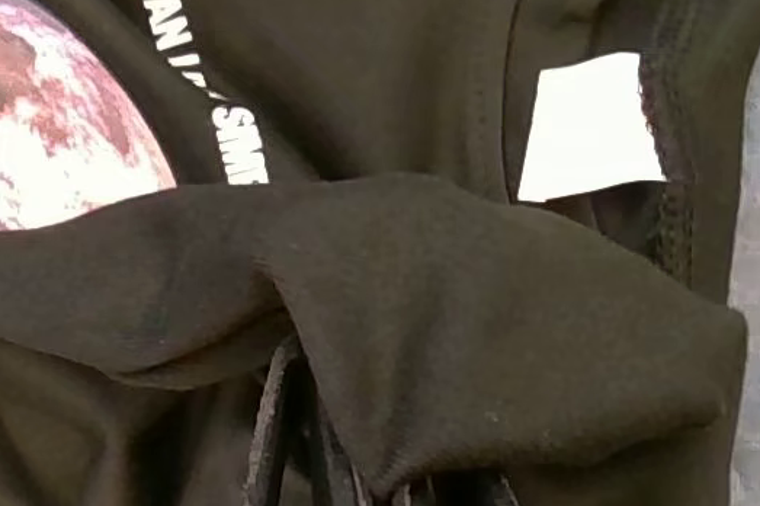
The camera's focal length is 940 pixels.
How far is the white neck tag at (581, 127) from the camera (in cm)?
18.1
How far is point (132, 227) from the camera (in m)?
0.149
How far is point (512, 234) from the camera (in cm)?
12.5
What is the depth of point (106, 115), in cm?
20.6
